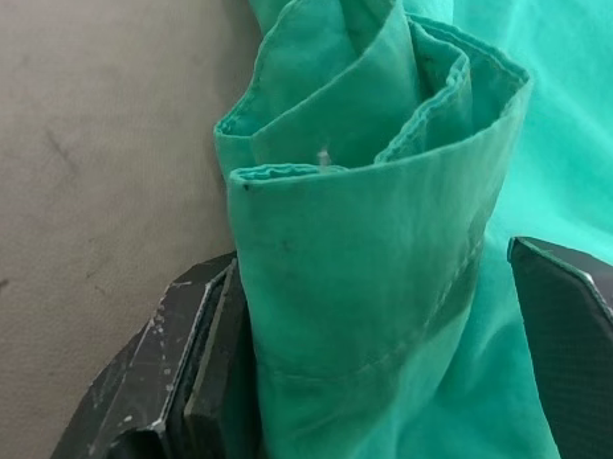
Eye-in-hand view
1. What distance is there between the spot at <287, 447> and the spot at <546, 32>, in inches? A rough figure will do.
6 inches.
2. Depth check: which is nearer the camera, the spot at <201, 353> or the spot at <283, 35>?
The spot at <201, 353>.
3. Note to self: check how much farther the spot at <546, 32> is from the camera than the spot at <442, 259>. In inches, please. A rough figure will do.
3 inches.
